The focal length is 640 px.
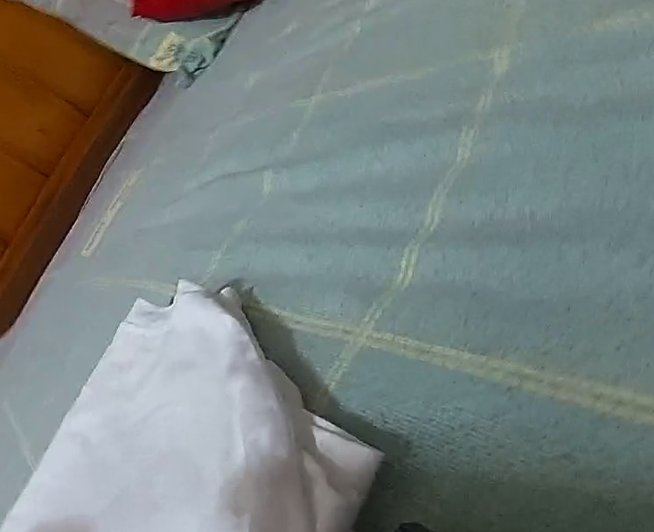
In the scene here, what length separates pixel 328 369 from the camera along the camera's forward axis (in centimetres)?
25.6

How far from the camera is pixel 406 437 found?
0.20 meters

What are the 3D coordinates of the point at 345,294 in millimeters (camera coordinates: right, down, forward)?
(8, 12, 279)

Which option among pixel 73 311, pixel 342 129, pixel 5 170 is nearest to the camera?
pixel 342 129

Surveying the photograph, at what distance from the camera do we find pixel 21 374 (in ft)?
2.05

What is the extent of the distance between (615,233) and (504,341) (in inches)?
1.97

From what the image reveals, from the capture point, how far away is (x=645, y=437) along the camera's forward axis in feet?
0.47

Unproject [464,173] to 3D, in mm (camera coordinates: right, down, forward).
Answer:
(58, -39, 266)

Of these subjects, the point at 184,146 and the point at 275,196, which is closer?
the point at 275,196

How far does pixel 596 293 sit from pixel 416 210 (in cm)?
10.7

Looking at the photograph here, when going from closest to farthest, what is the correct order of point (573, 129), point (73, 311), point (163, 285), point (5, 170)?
point (573, 129)
point (163, 285)
point (73, 311)
point (5, 170)

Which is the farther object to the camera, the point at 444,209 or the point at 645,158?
the point at 444,209

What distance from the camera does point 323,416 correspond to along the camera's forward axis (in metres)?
0.24

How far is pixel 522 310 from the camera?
0.660ft

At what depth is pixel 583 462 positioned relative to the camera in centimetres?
15.3

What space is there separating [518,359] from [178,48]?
789mm

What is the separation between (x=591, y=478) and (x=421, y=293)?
10.7 centimetres

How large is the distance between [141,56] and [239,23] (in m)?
0.18

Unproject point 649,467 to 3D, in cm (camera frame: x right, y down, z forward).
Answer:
(8.0, 4.4, 13.9)

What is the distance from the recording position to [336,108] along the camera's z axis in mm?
407

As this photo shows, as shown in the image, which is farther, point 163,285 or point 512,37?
point 163,285

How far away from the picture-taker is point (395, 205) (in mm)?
292

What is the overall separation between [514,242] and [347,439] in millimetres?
89
